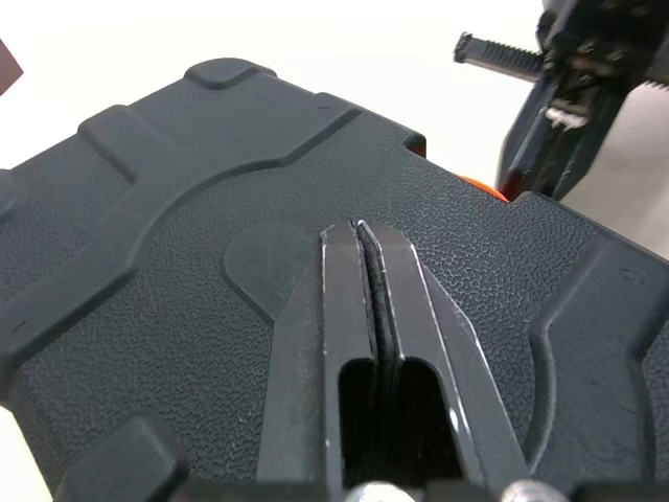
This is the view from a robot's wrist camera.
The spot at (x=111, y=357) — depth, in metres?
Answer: 0.104 metres.
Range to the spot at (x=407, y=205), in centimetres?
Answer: 13.0 centimetres.
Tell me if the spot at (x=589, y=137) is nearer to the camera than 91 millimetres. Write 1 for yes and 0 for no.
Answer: 0
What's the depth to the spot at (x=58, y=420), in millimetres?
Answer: 95 millimetres.
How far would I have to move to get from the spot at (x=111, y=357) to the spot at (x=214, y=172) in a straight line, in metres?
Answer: 0.070 metres.
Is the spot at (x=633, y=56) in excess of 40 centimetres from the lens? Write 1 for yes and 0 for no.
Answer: 0
